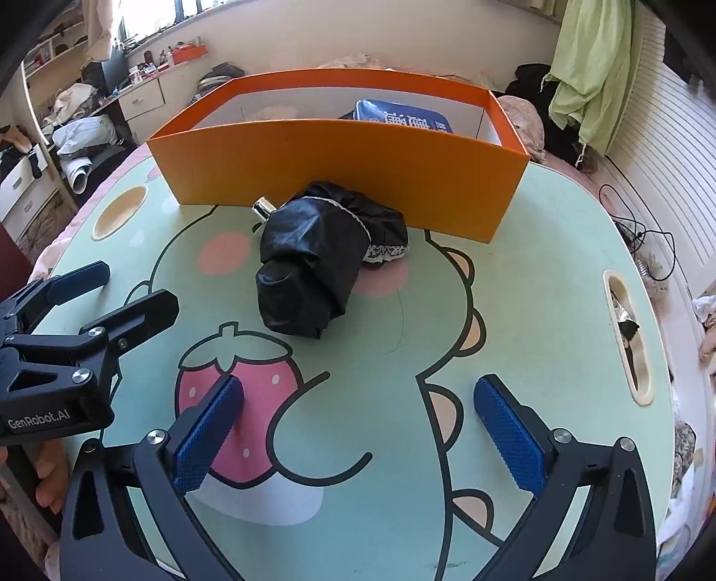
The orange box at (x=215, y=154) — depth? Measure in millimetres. 138
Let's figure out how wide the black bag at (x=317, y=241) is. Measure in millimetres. 45
